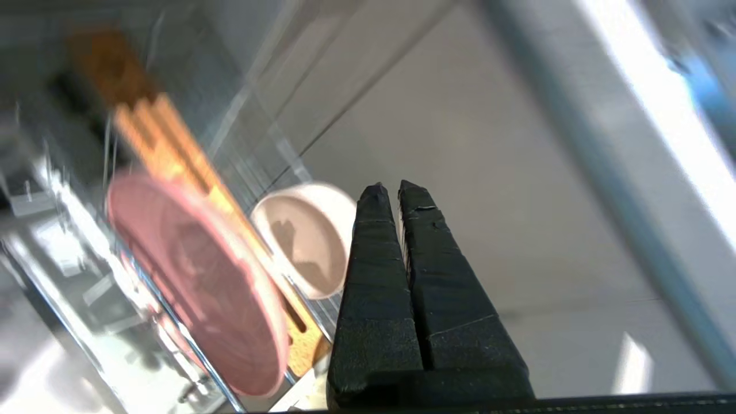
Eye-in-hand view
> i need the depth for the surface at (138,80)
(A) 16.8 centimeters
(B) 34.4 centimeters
B
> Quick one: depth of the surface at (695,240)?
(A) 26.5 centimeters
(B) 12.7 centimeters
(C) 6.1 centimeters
A
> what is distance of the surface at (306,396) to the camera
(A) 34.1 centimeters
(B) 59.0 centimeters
A
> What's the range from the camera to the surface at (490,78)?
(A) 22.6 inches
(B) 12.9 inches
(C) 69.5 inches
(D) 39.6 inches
B
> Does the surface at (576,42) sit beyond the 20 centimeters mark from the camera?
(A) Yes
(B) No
A
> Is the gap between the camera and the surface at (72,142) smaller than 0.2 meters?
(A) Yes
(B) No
B
